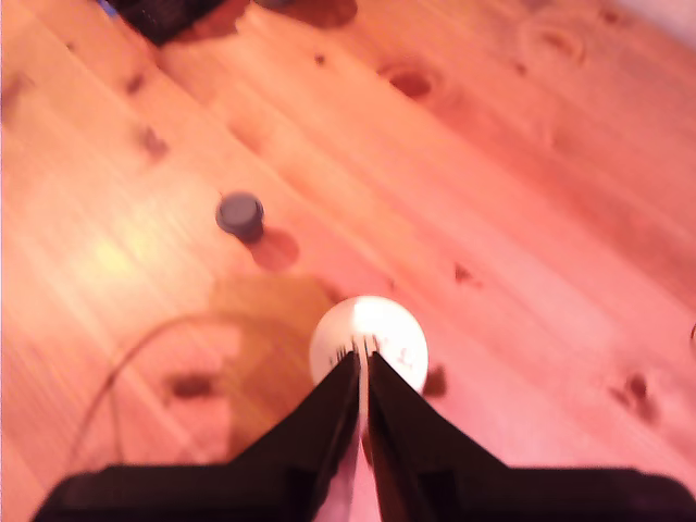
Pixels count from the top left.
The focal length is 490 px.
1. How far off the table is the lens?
The camera is at 379 millimetres.
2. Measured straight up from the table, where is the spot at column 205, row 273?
It's 0 millimetres up.
